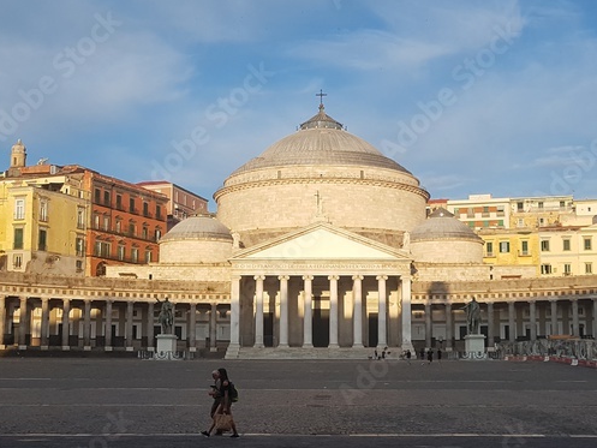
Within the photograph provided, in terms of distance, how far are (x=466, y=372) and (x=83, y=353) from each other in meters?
40.4

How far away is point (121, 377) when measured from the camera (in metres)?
37.4

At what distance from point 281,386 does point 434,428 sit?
15.8m

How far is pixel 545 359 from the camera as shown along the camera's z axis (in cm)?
6014

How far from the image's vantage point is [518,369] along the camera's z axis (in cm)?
4657

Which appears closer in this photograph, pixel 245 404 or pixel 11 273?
pixel 245 404

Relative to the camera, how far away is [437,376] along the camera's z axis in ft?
128

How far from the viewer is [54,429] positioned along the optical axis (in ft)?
53.9

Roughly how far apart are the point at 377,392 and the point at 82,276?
184ft

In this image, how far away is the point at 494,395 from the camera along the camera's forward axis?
86.5ft

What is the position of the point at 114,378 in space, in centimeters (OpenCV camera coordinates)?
(-669, 563, 3647)

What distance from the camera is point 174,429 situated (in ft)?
55.0

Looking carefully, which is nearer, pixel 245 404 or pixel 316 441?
pixel 316 441

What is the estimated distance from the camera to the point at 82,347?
7932 centimetres

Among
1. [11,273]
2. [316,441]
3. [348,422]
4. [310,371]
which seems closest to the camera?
[316,441]

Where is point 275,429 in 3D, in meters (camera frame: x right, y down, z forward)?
(-0.38, 3.43, 16.74)

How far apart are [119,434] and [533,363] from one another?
44311 mm

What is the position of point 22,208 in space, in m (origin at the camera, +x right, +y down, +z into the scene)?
(-22.27, -1.28, 80.22)

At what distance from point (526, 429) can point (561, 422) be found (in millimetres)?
1871

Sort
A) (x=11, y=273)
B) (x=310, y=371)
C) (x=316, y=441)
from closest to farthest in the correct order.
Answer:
(x=316, y=441) → (x=310, y=371) → (x=11, y=273)

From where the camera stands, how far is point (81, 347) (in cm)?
7932

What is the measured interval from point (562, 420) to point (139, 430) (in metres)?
7.67

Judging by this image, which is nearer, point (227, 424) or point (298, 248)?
point (227, 424)
